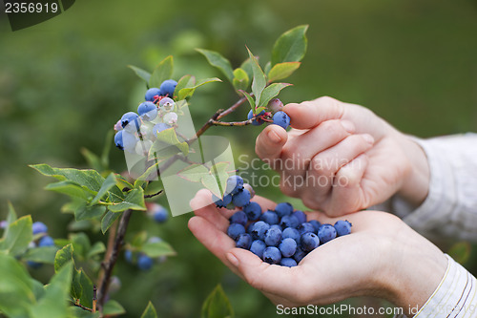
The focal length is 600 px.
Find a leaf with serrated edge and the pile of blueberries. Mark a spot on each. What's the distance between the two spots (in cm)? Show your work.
Leaf with serrated edge: at (217, 62), depth ≈ 43.7 cm
Pile of blueberries: at (274, 227), depth ≈ 43.3 cm
Offset across the image ≈ 12.6 cm
Depth offset = 43.7 - 43.3 = 0.4 cm
Straight-line distance = √(offset across the image² + depth offset²) = √(12.6² + 0.4²) = 12.6 cm
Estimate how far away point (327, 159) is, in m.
0.455
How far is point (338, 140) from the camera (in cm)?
46.3
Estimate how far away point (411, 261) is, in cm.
42.6
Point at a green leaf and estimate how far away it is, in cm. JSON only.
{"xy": [72, 176], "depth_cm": 35.3}
